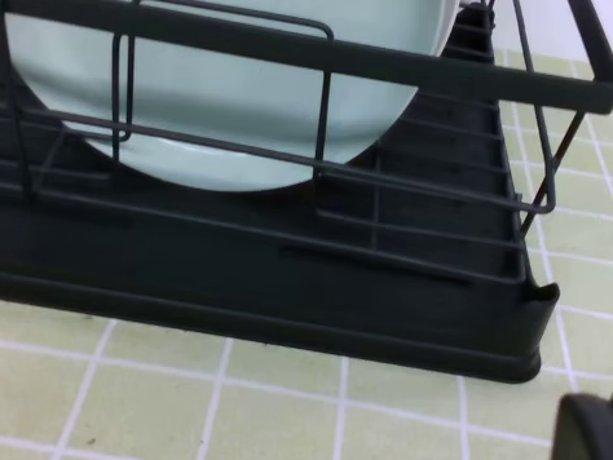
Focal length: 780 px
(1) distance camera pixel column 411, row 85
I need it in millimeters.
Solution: 279 millimeters.
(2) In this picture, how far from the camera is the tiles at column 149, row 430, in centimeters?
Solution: 28.0 centimeters.
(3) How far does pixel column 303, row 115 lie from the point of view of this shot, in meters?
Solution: 0.365 meters.
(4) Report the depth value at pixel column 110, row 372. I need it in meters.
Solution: 0.296 meters.
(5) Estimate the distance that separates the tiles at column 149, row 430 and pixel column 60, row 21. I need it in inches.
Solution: 5.8 inches.
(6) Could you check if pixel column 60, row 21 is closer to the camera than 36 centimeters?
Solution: Yes.
